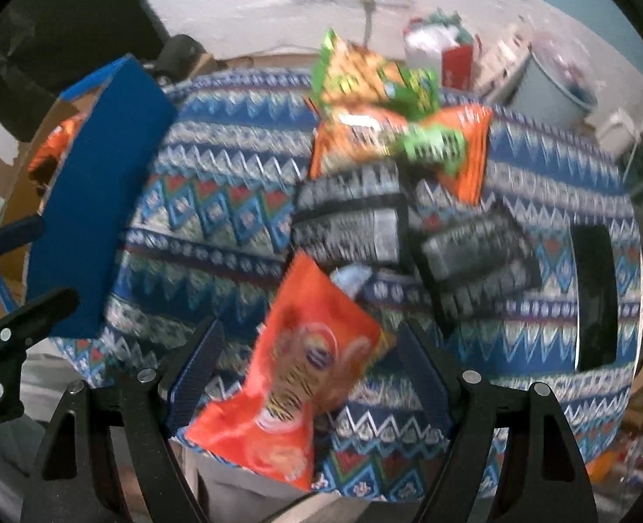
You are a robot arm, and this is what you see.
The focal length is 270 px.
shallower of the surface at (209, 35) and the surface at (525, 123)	the surface at (525, 123)
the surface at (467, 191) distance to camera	8.1 inches
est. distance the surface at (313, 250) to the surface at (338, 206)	1.4 inches
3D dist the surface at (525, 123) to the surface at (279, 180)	11.0 inches
